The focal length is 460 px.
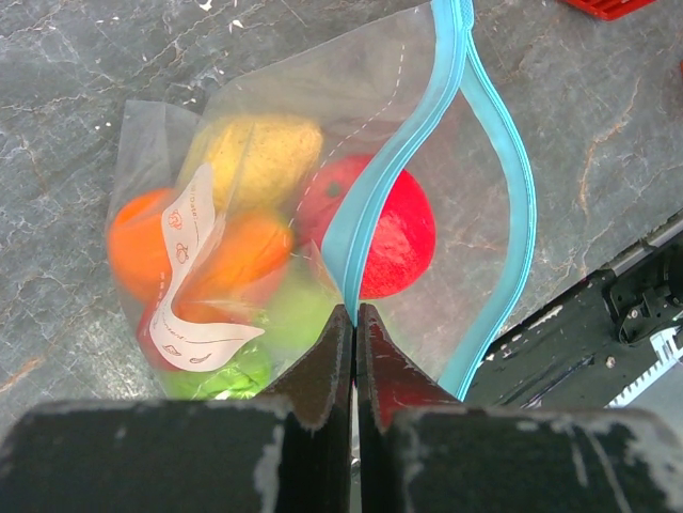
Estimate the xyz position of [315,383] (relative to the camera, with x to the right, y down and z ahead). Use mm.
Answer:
(-5, 24, 88)

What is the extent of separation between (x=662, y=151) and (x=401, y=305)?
0.364 metres

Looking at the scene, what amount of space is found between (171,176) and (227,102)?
0.070m

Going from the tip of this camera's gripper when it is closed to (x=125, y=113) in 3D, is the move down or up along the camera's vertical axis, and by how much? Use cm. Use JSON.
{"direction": "up", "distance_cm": 12.0}

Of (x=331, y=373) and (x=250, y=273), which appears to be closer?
(x=331, y=373)

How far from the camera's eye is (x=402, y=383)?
0.284 ft

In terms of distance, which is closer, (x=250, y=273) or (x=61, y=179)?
(x=250, y=273)

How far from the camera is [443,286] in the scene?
0.400 meters

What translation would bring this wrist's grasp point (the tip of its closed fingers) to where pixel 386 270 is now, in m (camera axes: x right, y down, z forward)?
(0.019, -0.012, 0.088)

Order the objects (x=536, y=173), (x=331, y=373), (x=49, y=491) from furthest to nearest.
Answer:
(x=536, y=173) > (x=331, y=373) > (x=49, y=491)

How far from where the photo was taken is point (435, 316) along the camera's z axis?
1.297 ft

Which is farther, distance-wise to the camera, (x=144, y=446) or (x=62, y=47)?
(x=62, y=47)

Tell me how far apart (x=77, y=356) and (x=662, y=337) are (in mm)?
545

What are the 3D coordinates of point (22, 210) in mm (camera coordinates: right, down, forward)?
(-208, -30, 308)

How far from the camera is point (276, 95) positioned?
356 millimetres

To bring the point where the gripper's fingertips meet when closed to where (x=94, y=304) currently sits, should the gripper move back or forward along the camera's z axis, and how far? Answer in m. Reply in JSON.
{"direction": "forward", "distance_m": 0.168}

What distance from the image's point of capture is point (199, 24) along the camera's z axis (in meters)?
0.351

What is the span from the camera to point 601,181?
18.32 inches

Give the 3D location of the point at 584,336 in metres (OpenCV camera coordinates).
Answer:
(0.239, 0.078, 0.442)

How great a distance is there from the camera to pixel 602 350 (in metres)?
0.447

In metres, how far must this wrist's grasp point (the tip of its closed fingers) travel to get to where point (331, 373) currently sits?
0.057

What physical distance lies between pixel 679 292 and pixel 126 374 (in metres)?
0.512

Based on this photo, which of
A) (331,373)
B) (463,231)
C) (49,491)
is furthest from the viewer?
(463,231)

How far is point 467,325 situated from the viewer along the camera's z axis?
1.327 feet

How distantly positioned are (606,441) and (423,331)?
1.204 ft

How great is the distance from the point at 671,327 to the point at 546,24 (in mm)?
348

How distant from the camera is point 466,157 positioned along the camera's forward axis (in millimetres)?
416
